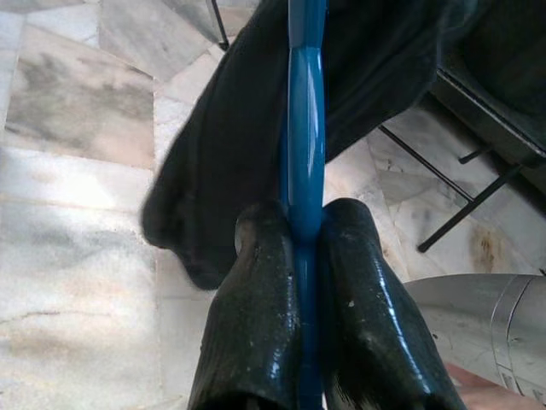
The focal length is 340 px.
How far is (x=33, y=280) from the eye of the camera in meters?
0.614

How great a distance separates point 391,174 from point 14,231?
0.929 m

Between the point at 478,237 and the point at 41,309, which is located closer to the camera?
the point at 41,309

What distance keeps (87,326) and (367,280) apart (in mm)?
690

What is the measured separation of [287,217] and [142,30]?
105.7 centimetres

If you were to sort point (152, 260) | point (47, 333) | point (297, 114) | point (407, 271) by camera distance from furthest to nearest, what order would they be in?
1. point (407, 271)
2. point (152, 260)
3. point (47, 333)
4. point (297, 114)

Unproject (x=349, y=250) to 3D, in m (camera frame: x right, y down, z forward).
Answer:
(0.015, 0.009, 0.069)

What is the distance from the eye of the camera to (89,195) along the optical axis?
0.708 metres

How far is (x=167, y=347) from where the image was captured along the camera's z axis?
65.3cm

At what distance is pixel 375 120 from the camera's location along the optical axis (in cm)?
15.8

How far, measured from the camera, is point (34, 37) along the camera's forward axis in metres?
0.826

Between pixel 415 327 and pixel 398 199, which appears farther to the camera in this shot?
pixel 398 199

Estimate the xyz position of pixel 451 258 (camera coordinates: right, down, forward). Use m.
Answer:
(0.498, 0.143, 0.944)

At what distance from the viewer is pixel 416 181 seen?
1029mm

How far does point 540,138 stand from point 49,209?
945mm

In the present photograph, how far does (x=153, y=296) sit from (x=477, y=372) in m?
0.573

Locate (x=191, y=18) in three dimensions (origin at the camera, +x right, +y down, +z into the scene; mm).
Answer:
(-249, -572, 1020)

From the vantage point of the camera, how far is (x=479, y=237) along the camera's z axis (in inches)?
39.65

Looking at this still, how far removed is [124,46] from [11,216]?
0.524 m

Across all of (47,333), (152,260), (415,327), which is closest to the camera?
(415,327)

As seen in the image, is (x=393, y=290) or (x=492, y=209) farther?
(x=492, y=209)

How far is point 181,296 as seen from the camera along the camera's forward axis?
2.291ft

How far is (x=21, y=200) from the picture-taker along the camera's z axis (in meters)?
0.661
